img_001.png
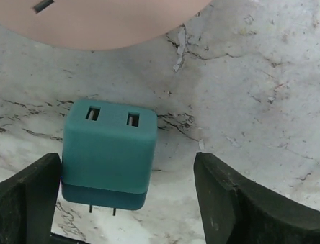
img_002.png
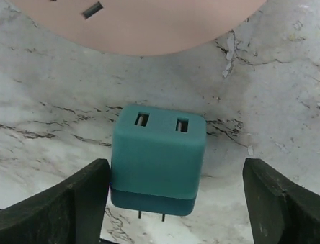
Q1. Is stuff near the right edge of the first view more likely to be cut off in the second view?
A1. yes

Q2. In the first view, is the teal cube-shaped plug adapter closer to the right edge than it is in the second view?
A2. no

